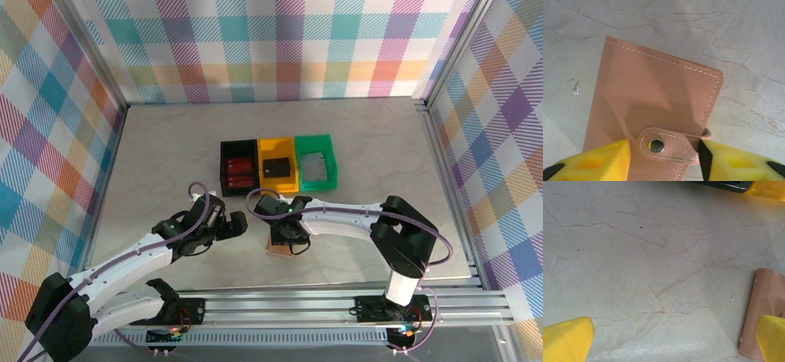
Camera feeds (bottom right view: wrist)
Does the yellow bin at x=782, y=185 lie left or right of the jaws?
right
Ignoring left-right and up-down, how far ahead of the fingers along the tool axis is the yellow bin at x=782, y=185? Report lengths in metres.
0.13
